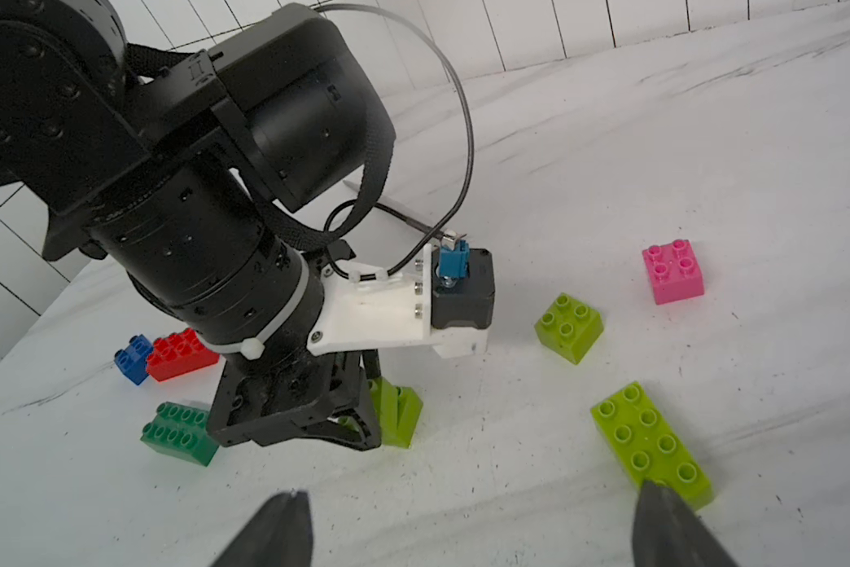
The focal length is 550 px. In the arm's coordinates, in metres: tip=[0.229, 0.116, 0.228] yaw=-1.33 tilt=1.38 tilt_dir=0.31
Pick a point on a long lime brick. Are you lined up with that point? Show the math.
Long lime brick: pixel (649, 443)
Where the gripper would land if lowered vertically: below the picture
Gap right in the picture ≈ 0.031 m
Gap up in the picture ≈ 0.115 m
Picture right, in the arm's axes = (cos(yaw), sin(yaw)) = (cos(-1.33), sin(-1.33)) = (0.238, -0.971)
Picture up, in the arm's axes = (-sin(yaw), cos(yaw)) = (0.971, 0.238)
Move = gap right × picture right + gap up × picture up = 0.031 × (0.238, -0.971) + 0.115 × (0.971, 0.238) = (0.119, -0.003) m
Goal = tip + move = (0.229, 0.116) + (0.119, -0.003) = (0.348, 0.113) m
Length of the move = √(0.119² + (-0.003)²) = 0.119 m
Lined up (within 0.02 m)? 0.119 ≥ 0.02, so no
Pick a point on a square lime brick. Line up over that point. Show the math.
Square lime brick: pixel (567, 324)
Where the gripper would land if lowered vertically: below the picture
Gap right in the picture ≈ -0.002 m
Gap up in the picture ≈ 0.197 m
Picture right, in the arm's axes = (cos(yaw), sin(yaw)) = (cos(-1.33), sin(-1.33)) = (0.238, -0.971)
Picture up, in the arm's axes = (-sin(yaw), cos(yaw)) = (0.971, 0.238)
Move = gap right × picture right + gap up × picture up = -0.002 × (0.238, -0.971) + 0.197 × (0.971, 0.238) = (0.191, 0.049) m
Goal = tip + move = (0.229, 0.116) + (0.191, 0.049) = (0.420, 0.165) m
Length of the move = √(0.191² + 0.049²) = 0.197 m
Lined up before the move (within 0.02 m)? 0.197 ≥ 0.02, so no
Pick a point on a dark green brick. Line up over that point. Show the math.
Dark green brick: pixel (177, 431)
Where the gripper would land if lowered vertically: below the picture
Gap right in the picture ≈ -0.304 m
Gap up in the picture ≈ 0.183 m
Picture right, in the arm's axes = (cos(yaw), sin(yaw)) = (cos(-1.33), sin(-1.33)) = (0.238, -0.971)
Picture up, in the arm's axes = (-sin(yaw), cos(yaw)) = (0.971, 0.238)
Move = gap right × picture right + gap up × picture up = -0.304 × (0.238, -0.971) + 0.183 × (0.971, 0.238) = (0.105, 0.339) m
Goal = tip + move = (0.229, 0.116) + (0.105, 0.339) = (0.334, 0.455) m
Length of the move = √(0.105² + 0.339²) = 0.355 m
Lined up before the move (within 0.02 m)? 0.355 ≥ 0.02, so no
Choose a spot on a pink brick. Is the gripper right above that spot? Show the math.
Pink brick: pixel (673, 271)
Where the gripper would land if lowered vertically: below the picture
Gap right in the picture ≈ 0.073 m
Gap up in the picture ≈ 0.219 m
Picture right, in the arm's axes = (cos(yaw), sin(yaw)) = (cos(-1.33), sin(-1.33)) = (0.238, -0.971)
Picture up, in the arm's axes = (-sin(yaw), cos(yaw)) = (0.971, 0.238)
Move = gap right × picture right + gap up × picture up = 0.073 × (0.238, -0.971) + 0.219 × (0.971, 0.238) = (0.230, -0.019) m
Goal = tip + move = (0.229, 0.116) + (0.230, -0.019) = (0.459, 0.097) m
Length of the move = √(0.230² + (-0.019)²) = 0.231 m
Lined up (within 0.02 m)? 0.231 ≥ 0.02, so no
